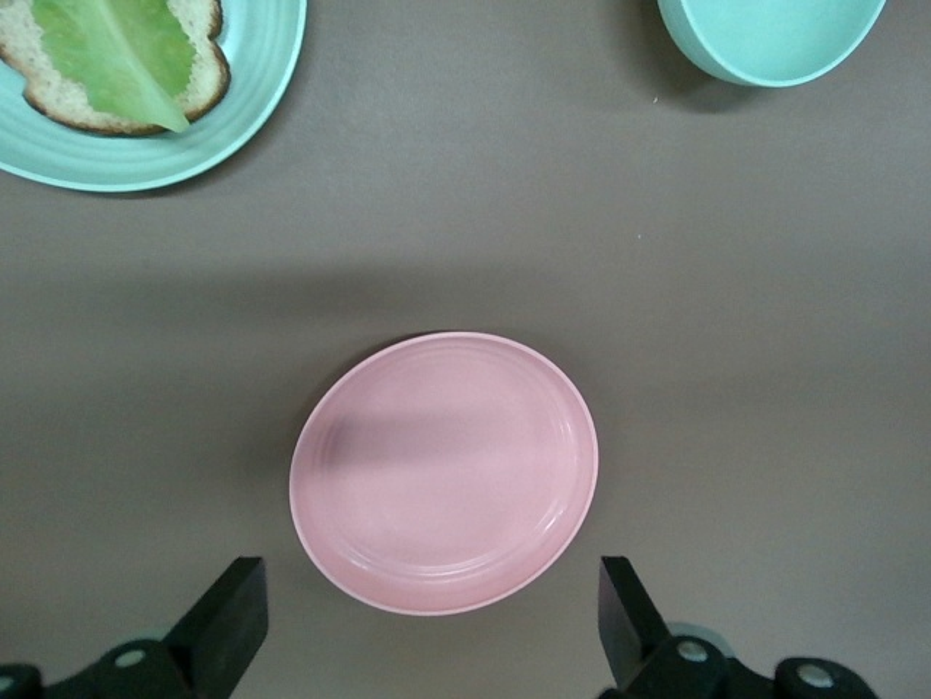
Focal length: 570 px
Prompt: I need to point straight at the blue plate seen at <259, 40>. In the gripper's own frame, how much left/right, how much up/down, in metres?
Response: Left 0.096 m, then up 0.210 m.

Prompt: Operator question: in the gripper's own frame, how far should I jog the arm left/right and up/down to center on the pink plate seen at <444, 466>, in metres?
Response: Left 0.007 m, then down 0.031 m.

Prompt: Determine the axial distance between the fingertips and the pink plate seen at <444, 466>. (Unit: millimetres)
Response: 212 mm.

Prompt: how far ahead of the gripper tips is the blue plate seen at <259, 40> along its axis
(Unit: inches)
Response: 5.3 in.

